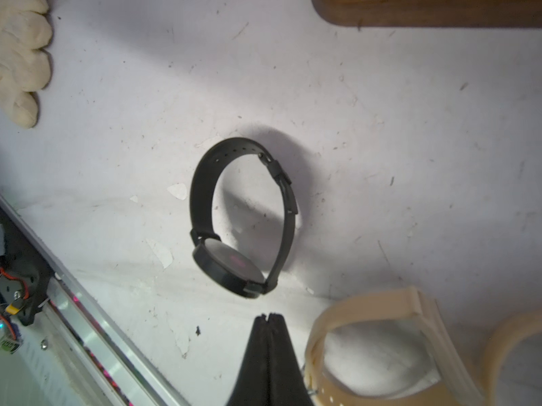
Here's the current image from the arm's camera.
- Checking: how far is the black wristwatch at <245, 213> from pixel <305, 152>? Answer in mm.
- 50 mm
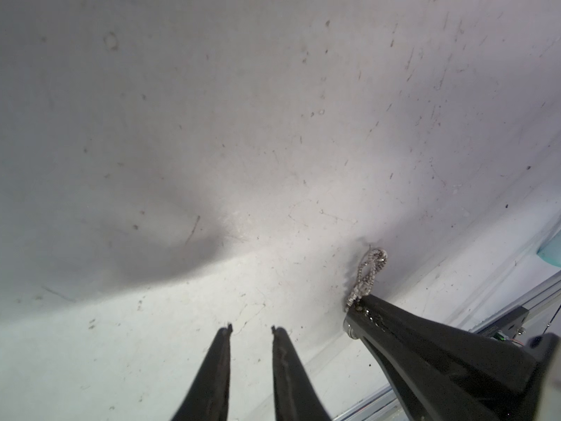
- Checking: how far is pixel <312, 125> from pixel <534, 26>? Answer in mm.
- 166 mm
